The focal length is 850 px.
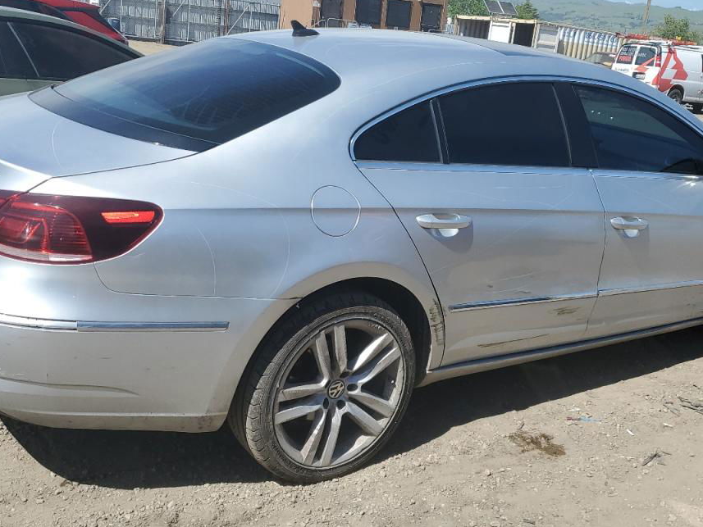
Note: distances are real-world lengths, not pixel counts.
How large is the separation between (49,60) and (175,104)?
3.29 m

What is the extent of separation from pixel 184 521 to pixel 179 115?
4.75ft

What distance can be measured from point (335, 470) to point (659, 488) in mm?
1361

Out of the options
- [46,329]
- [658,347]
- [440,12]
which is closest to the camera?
[46,329]

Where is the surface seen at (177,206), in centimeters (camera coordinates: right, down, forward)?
(-55, -18, 271)

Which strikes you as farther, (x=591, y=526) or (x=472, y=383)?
(x=472, y=383)

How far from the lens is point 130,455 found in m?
3.39

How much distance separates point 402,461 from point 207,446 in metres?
0.80

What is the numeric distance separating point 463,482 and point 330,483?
54cm

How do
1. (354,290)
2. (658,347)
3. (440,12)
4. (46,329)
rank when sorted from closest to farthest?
(46,329)
(354,290)
(658,347)
(440,12)

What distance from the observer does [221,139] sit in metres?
2.94

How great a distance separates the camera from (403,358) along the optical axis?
333 cm

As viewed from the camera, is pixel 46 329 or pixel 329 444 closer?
pixel 46 329

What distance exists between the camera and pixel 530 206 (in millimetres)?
3553

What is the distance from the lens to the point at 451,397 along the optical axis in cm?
416

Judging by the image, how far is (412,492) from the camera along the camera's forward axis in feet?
10.8

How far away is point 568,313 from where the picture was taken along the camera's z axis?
12.6 feet

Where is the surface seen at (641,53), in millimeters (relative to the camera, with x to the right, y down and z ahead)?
(8435, -6103, 24141)

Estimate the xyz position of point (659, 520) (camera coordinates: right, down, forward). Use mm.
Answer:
(1200, 999, 3246)

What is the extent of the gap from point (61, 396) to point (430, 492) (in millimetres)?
1429

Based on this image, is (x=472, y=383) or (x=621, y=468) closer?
(x=621, y=468)

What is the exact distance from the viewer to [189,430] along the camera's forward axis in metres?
3.00

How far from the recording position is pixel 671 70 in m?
23.5
